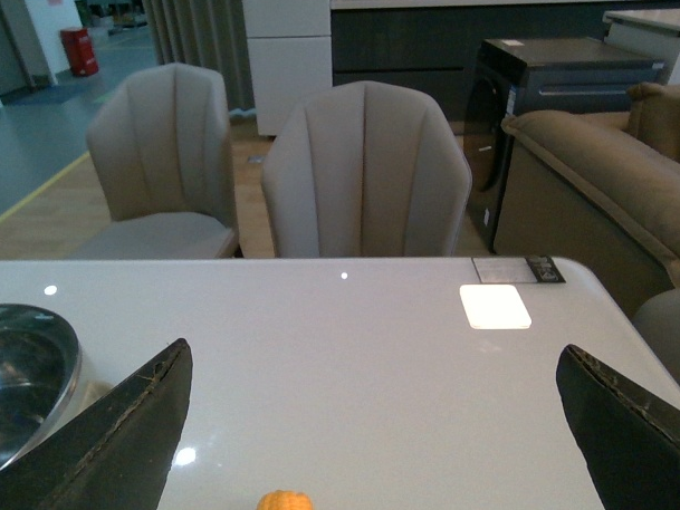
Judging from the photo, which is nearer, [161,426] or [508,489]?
[161,426]

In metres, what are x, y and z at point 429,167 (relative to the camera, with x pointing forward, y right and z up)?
(1.006, 0.201, 0.196)

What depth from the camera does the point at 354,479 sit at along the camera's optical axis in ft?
1.45

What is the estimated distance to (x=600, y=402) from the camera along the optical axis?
0.279 feet

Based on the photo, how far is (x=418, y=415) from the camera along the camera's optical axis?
51.0 cm

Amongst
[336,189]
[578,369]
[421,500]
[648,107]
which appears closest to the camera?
[578,369]

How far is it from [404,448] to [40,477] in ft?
1.52

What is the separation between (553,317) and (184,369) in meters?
0.67

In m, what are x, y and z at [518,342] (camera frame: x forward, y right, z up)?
(0.617, 0.248, -0.121)

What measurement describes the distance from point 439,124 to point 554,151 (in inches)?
26.91

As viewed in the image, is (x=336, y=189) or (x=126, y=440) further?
(x=336, y=189)

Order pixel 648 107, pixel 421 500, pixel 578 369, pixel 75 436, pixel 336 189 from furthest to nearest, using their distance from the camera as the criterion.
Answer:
pixel 648 107
pixel 336 189
pixel 421 500
pixel 578 369
pixel 75 436

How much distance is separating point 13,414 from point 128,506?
0.48 m

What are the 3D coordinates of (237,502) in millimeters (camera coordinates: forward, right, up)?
(417, -98, -236)

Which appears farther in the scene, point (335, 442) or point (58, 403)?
point (335, 442)

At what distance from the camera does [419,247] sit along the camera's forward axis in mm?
1080

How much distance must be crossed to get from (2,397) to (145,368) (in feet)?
1.55

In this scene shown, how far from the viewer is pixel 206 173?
4.490 ft

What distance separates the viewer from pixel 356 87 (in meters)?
1.01

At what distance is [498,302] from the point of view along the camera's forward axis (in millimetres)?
687

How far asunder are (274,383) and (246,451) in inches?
3.89

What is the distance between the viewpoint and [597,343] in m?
0.61

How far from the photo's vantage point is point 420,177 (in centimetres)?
102.5
